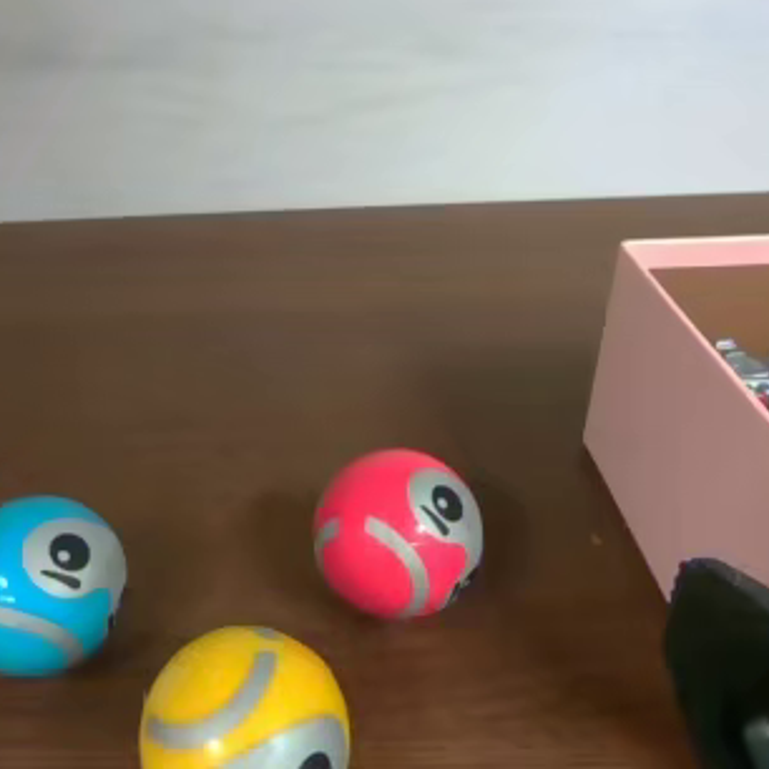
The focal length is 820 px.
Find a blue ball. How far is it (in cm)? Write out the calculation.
Pixel: (36, 579)
Endpoints: (36, 496), (36, 674)
Span in pixels = 674 - 496 = 178 px
Actual span ≈ 5.5 cm
Depth = focal length · actual span / span in pixels = 820 · 5.5 / 178 = 25.3 cm
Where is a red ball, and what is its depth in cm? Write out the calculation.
Pixel: (398, 526)
Endpoints: (315, 534), (481, 534)
Span in pixels = 481 - 315 = 166 px
Actual span ≈ 5.6 cm
Depth = focal length · actual span / span in pixels = 820 · 5.6 / 166 = 27.7 cm
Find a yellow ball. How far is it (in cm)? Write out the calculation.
Pixel: (242, 704)
Endpoints: (147, 698), (343, 698)
Span in pixels = 343 - 147 = 196 px
Actual span ≈ 5.3 cm
Depth = focal length · actual span / span in pixels = 820 · 5.3 / 196 = 22.2 cm
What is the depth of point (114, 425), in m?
0.41
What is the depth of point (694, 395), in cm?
27.4
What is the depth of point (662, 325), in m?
0.29
